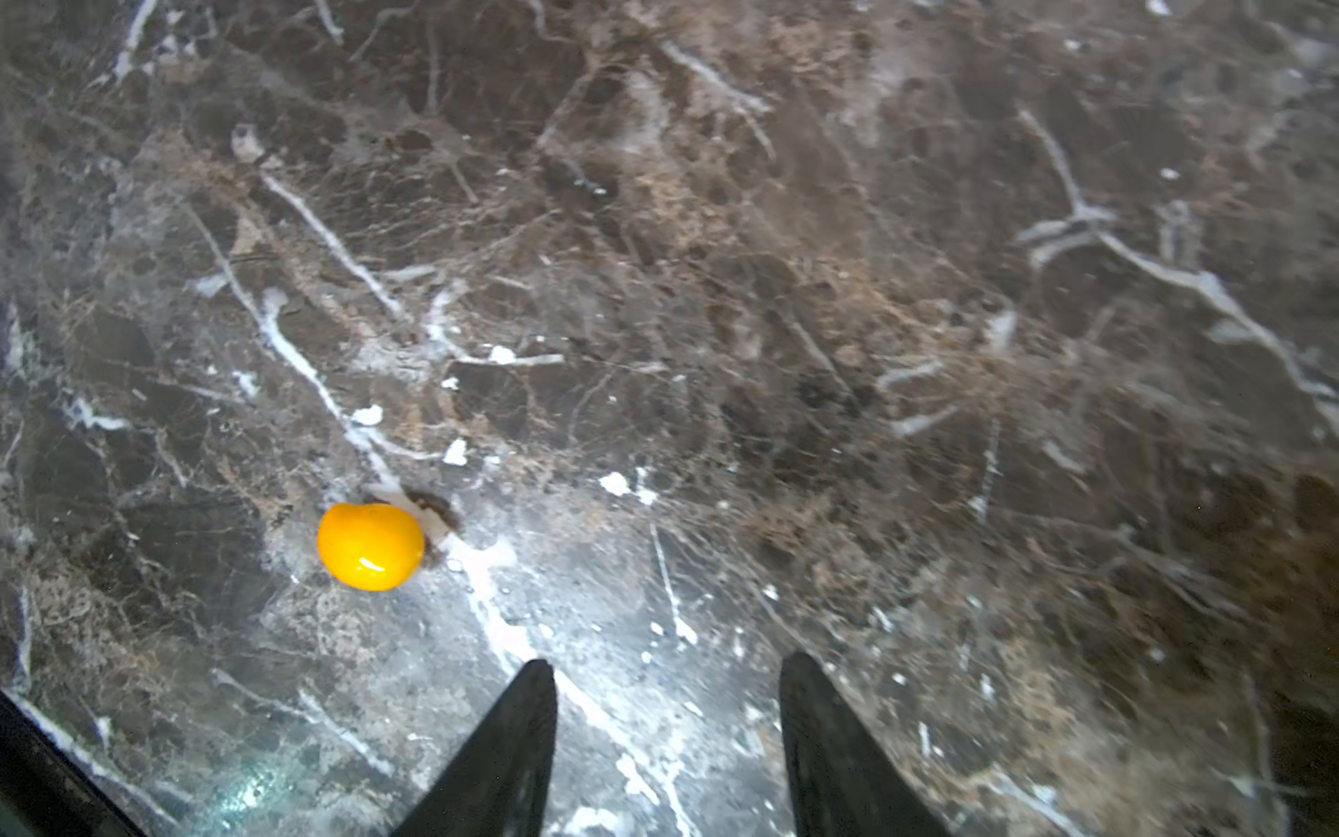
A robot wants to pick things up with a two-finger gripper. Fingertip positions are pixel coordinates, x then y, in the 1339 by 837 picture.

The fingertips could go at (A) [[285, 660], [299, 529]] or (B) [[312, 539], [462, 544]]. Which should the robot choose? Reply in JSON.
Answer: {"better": "B", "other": "misses"}

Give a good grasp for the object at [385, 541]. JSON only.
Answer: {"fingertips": [[384, 610], [388, 473]]}

